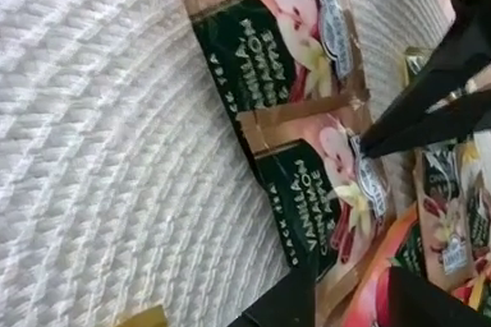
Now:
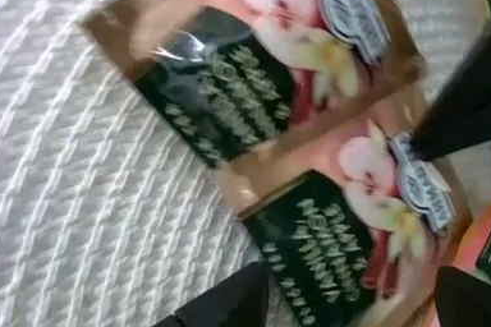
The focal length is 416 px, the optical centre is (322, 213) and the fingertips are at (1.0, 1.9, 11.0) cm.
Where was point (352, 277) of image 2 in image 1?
[325, 234]
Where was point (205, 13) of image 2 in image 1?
out of view
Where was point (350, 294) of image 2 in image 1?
[323, 248]
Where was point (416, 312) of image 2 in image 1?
[358, 282]
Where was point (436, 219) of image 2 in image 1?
[377, 207]
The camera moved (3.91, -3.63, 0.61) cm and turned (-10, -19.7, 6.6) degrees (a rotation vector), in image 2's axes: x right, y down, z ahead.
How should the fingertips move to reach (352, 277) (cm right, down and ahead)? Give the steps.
Match in image 1: (325, 234)
Lens distortion: small
Without the rotation = (325, 234) rotated by (10, 19.7, -6.6) degrees = (473, 150)
Shift in y = 150 - 277 = -127 px
Pixels from centre = 150 - 213 = -63 px
Depth = (focal length * move down - pixels from centre * move ahead) / shift = (416 * (-3.63) - (-63) * 0.61) / (-127) = (-1510.08 - (-38.43)) / (-127) = -1471.65 / (-127) = 11.6 cm
Right of the camera = (x - centre x) * depth / focal length = (352 - 322) * 11.6 / 416 = 0.8 cm
Down from the camera = (y - centre y) * depth / focal length = (277 - 213) * 11.6 / 416 = 1.8 cm
Offset = (right, down, depth) - fingertips = (0.8, 1.8, 11.6) - (1.0, 1.9, 11.0) = (-0.2, -0.1, 0.6) cm
Would closing now pinch that exact spot? maybe
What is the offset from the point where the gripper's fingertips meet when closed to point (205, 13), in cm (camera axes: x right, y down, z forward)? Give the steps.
Match in image 1: out of view, so can't triangulate
Depth: about 9.1 cm
Right of the camera = (x - centre x) * depth / focal length = (205 - 322) * 9.1 / 416 = -2.6 cm
Down from the camera = (y - centre y) * depth / focal length = (13 - 213) * 9.1 / 416 = -4.4 cm
Offset = (right, down, depth) - fingertips = (-2.6, -4.4, 9.1) - (1.0, 1.9, 11.0) = (-3.6, -6.3, -1.9) cm
Would closing now pinch that exact spot? no
